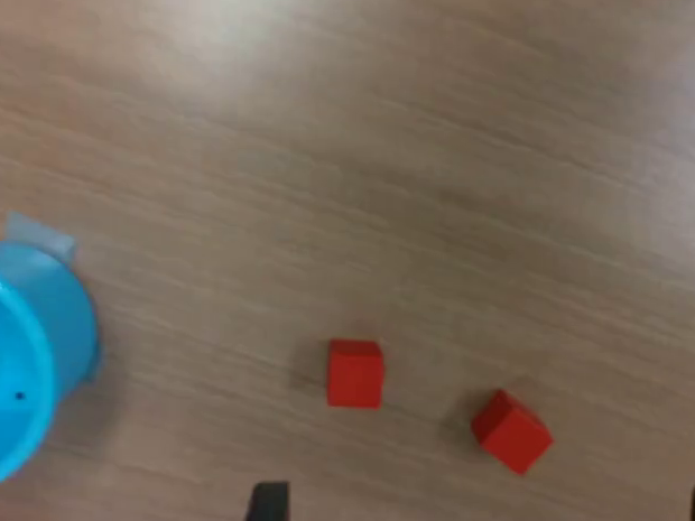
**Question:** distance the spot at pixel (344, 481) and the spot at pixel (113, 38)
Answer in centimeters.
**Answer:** approx. 24.5 centimeters

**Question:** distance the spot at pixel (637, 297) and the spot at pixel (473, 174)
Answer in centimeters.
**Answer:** approx. 10.3 centimeters

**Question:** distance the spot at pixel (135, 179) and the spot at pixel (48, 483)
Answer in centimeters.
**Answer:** approx. 16.2 centimeters

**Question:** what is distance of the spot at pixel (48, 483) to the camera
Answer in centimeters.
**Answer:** approx. 35.2 centimeters

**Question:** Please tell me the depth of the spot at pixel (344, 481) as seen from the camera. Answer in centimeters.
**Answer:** approx. 35.6 centimeters

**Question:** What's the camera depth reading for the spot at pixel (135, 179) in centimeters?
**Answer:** approx. 32.9 centimeters

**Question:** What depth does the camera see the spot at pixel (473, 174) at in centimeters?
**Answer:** approx. 33.2 centimeters

